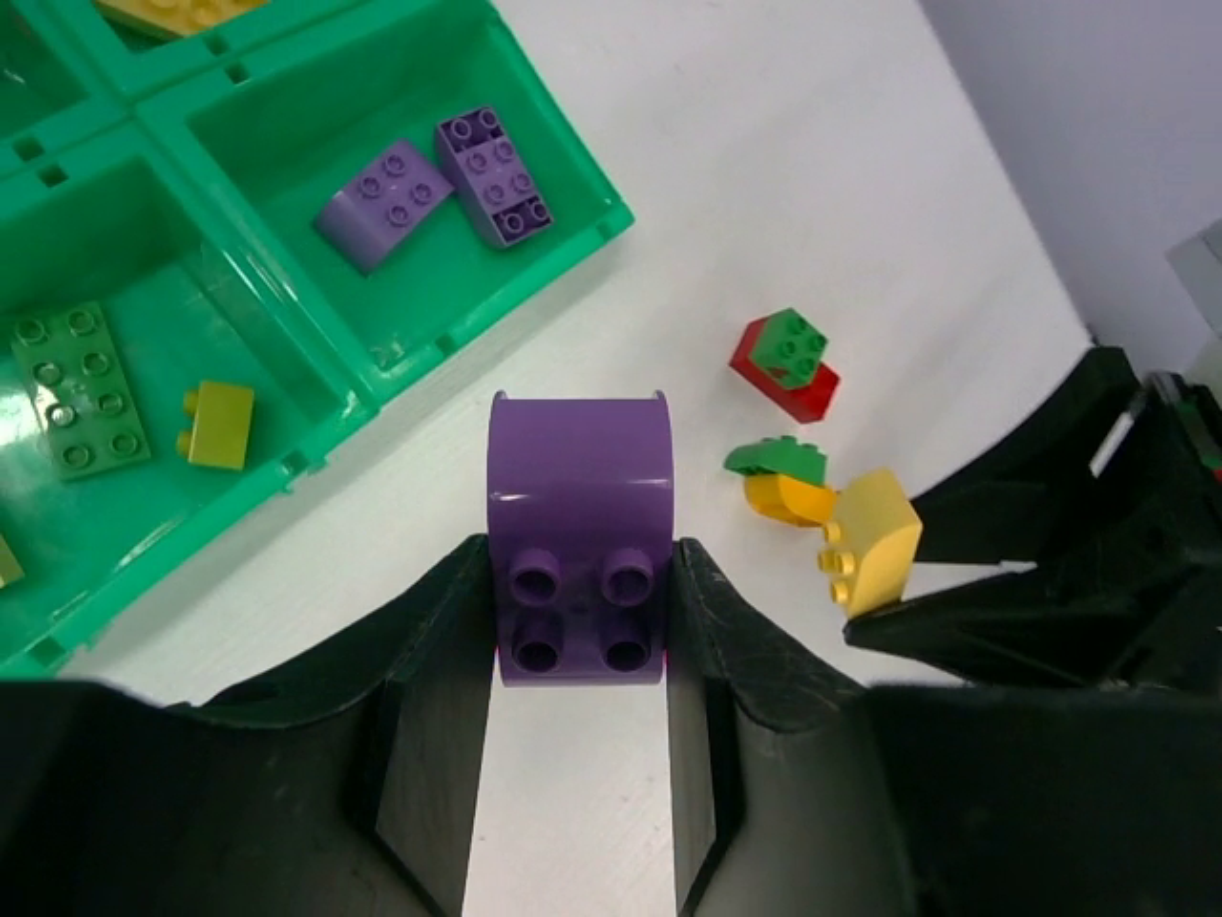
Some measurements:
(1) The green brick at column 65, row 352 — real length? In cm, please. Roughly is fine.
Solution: 6 centimeters
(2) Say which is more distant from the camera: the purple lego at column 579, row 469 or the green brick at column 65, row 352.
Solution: The green brick
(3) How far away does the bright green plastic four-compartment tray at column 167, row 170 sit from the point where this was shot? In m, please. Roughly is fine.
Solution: 0.24 meters
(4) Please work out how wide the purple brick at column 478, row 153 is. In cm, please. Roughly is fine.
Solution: 3 centimeters
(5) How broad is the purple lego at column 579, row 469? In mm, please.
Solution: 31 millimeters
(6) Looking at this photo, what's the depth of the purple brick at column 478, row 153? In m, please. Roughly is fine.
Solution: 0.34 meters
